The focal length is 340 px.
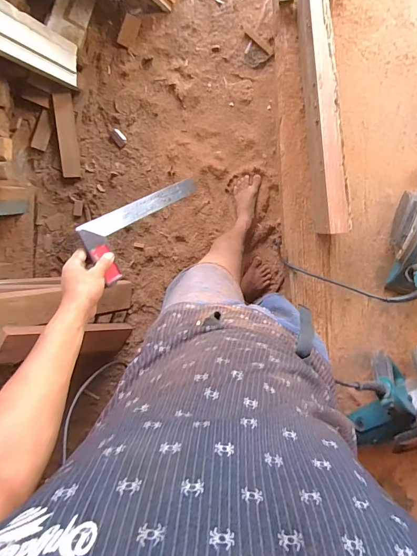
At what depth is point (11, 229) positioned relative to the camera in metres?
1.441

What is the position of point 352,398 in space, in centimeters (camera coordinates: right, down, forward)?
(32.4, 25.9, 75.0)

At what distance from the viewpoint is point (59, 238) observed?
1517mm

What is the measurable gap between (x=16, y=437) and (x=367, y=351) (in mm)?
638

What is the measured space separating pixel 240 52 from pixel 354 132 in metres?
0.814

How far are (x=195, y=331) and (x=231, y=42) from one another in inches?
48.69

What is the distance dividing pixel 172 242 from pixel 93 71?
0.756 metres

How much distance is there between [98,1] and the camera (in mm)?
1258

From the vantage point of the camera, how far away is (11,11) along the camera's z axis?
3.264ft

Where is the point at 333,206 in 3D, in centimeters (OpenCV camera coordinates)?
(22.9, -13.3, 58.0)

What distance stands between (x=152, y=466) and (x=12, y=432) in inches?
10.16

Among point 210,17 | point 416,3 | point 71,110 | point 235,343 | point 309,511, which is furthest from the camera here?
point 71,110

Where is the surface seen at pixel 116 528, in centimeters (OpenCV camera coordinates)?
(-5.0, 14.0, 21.2)

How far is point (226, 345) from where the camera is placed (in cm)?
42.6

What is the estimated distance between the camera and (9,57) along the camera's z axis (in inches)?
43.16

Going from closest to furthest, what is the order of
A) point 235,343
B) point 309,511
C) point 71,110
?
point 309,511 → point 235,343 → point 71,110

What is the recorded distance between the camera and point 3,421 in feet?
1.415

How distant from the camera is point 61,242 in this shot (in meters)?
1.531

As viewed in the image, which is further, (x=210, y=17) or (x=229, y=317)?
(x=210, y=17)

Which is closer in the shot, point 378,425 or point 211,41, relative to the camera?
point 378,425

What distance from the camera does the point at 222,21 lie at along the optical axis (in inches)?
47.67

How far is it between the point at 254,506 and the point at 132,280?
1285 millimetres

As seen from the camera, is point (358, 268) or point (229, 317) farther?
point (358, 268)
